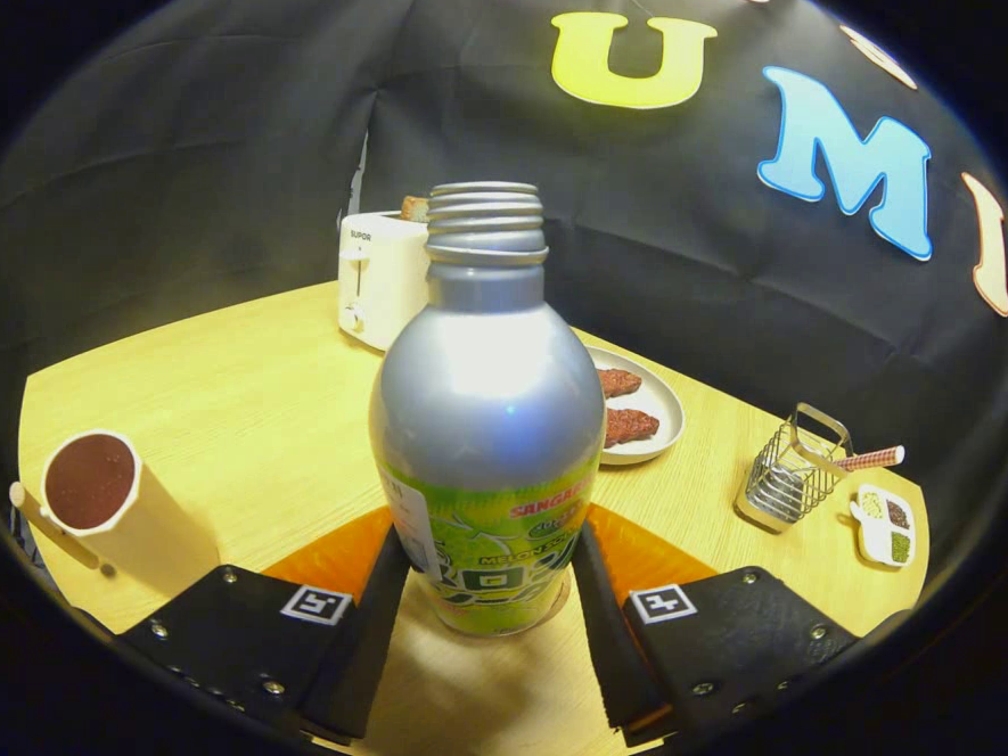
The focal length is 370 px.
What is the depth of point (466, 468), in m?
0.075
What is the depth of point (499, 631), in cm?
12.3
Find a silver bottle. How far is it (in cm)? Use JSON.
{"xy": [489, 393], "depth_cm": 7.6}
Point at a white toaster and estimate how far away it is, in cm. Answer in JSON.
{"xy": [383, 241], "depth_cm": 36.9}
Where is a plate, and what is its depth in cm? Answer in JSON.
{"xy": [656, 401], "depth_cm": 37.1}
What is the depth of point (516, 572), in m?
0.096
